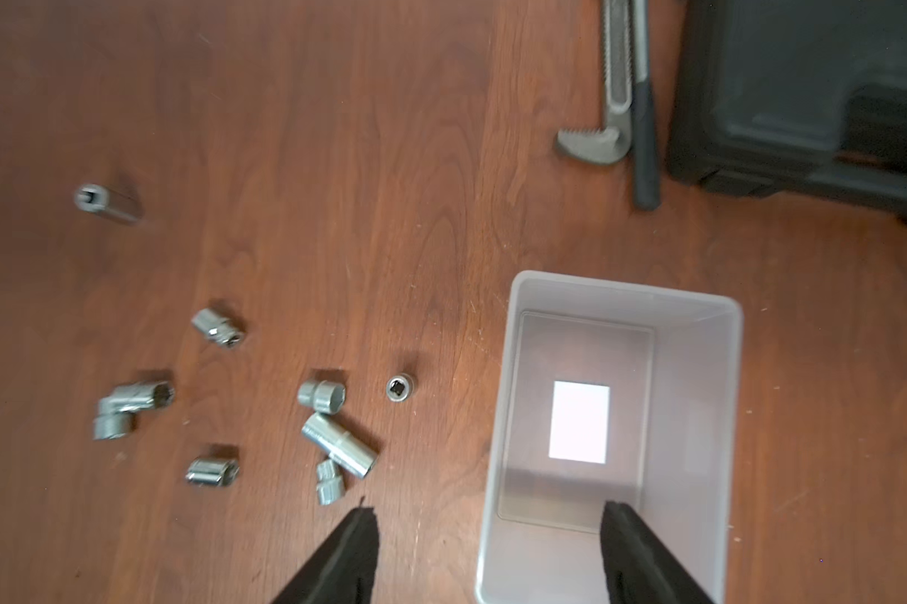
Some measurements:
Question: Plotting raw top-origin pixel (x, y) centers on a standard y-up chart, which point sits nearer the chart's top, the white square or the black grip?
Answer: the white square

Question: Turn the image upside down: which of the black grip or the longest socket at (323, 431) would now appear higher?
Answer: the longest socket

Question: If I tell a helper to swap the black grip with the longest socket, in which direction would they carry the black grip across the image, right or left?
Answer: left

Question: If this photo were cut into a left photo and a right photo, which one, right or left, would the black grip mostly fit into?
Answer: right

Question: Which way would a fan aimed from the white square at the longest socket push the air, right or left as seen by the camera?
Answer: left

